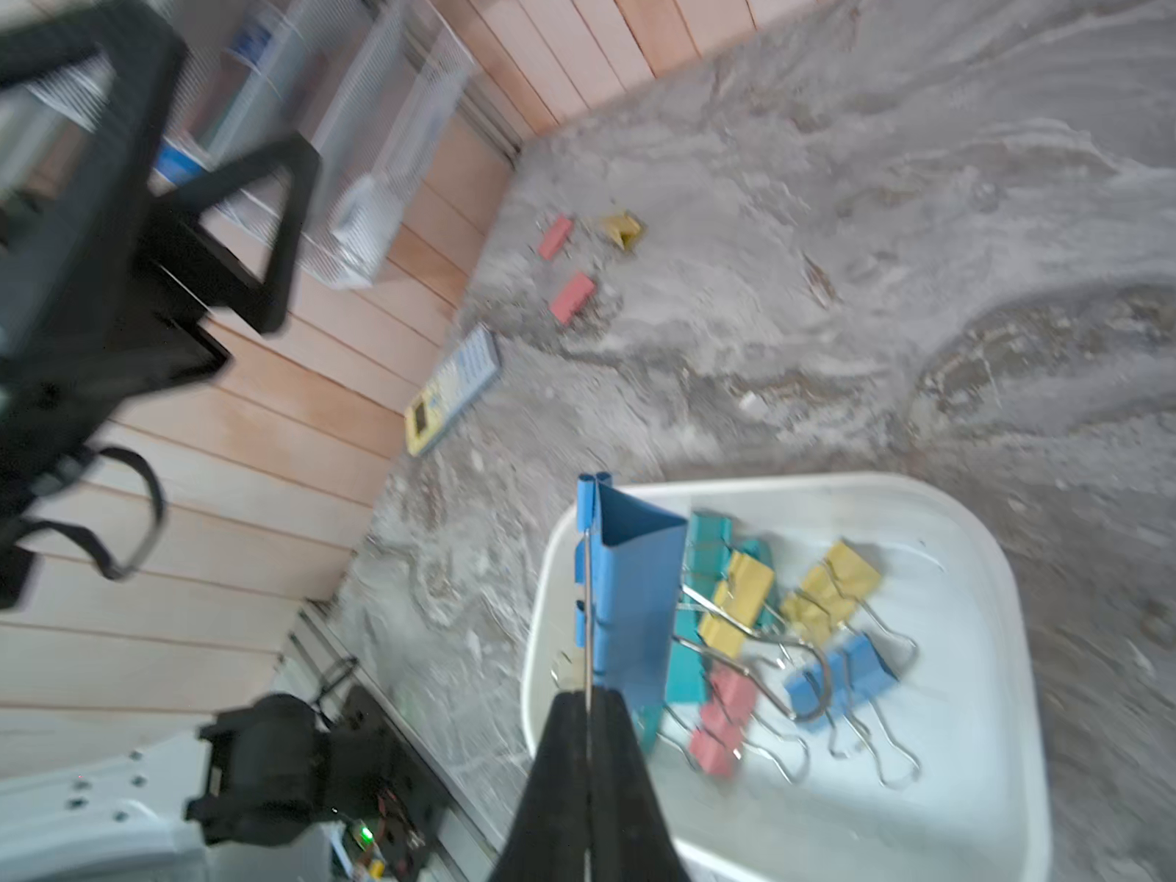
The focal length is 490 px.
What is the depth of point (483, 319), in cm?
66.7
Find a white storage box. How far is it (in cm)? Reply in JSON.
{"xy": [965, 828], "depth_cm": 21.5}
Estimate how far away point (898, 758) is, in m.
0.237
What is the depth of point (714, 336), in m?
0.403
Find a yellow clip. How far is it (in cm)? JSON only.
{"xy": [822, 598], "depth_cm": 26.9}
